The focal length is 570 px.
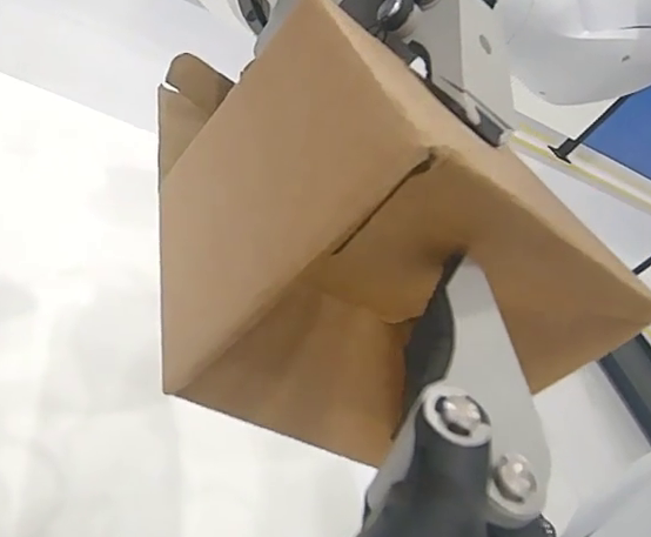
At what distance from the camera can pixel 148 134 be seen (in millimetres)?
583

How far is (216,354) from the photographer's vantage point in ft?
0.39

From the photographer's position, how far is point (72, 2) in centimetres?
194.7

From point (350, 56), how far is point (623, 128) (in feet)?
14.21

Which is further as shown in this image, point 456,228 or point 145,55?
point 145,55

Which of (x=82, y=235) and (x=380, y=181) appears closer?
(x=380, y=181)

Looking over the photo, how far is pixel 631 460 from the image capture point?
2.07 metres

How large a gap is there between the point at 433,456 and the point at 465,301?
3.8cm

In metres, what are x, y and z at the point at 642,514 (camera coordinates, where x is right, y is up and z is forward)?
(0.216, -0.170, 0.462)

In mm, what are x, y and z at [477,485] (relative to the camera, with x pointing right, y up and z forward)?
(20, -29, 84)

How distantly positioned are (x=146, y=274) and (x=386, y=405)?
1.083ft

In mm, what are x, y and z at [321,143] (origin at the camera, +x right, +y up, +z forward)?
(-1, 24, 114)

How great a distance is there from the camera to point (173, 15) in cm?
238.9

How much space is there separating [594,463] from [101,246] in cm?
187.1

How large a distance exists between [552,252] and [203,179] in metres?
0.08

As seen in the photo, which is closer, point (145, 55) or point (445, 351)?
point (445, 351)

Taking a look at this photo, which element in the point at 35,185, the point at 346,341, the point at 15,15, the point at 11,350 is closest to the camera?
the point at 346,341

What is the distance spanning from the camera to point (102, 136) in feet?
1.73

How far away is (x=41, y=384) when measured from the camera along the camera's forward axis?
324 mm

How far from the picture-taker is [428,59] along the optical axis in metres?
0.15

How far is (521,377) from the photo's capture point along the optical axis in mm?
105

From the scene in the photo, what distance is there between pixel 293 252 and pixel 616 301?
0.243ft

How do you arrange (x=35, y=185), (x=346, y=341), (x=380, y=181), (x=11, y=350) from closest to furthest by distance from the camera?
(x=380, y=181)
(x=346, y=341)
(x=11, y=350)
(x=35, y=185)
